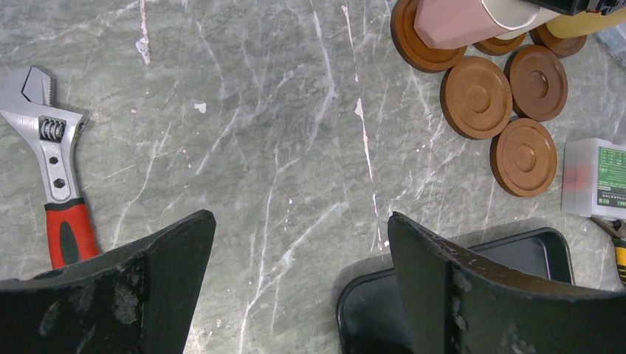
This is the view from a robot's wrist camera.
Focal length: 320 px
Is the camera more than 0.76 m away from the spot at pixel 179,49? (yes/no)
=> no
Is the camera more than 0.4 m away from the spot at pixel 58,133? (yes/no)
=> no
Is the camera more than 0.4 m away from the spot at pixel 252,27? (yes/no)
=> no
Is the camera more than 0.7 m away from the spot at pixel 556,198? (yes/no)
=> no
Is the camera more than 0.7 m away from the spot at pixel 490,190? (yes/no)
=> no
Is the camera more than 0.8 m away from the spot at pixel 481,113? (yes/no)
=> no
